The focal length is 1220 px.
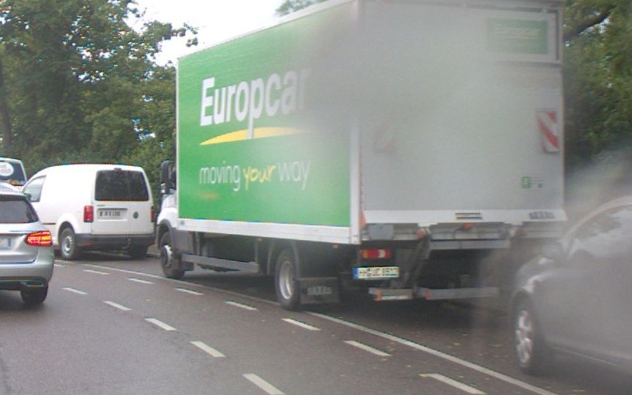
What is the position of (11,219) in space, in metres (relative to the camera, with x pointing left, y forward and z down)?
(3.50, 13.96, 0.24)

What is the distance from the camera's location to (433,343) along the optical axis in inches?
476

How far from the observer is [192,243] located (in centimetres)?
1857

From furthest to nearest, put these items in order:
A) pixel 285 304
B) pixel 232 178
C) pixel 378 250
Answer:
1. pixel 232 178
2. pixel 285 304
3. pixel 378 250

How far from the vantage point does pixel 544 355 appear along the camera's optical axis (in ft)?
32.6

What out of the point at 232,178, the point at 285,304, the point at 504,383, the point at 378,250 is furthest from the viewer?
the point at 232,178

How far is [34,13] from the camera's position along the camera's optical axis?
3118cm

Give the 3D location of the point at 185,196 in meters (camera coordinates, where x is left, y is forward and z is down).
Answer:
(1.94, 17.97, -0.02)

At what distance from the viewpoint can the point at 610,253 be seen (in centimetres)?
972

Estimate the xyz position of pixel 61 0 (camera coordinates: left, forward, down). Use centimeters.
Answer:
(666, 3162, -490)

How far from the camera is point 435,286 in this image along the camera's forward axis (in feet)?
44.5

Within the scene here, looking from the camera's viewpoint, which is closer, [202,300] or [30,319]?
[30,319]

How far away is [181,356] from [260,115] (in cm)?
487

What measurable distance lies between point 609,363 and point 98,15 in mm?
23973

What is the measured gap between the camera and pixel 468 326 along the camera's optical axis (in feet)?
43.8

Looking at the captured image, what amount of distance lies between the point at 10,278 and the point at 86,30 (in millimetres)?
19391

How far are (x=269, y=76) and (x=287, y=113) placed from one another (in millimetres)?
720

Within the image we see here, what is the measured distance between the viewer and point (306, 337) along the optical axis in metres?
12.2

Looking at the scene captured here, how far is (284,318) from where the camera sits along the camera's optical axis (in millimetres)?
13661

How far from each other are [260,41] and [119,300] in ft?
11.8

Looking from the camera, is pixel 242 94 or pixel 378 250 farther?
pixel 242 94

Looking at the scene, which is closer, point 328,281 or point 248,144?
point 328,281

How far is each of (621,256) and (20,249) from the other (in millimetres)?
7401
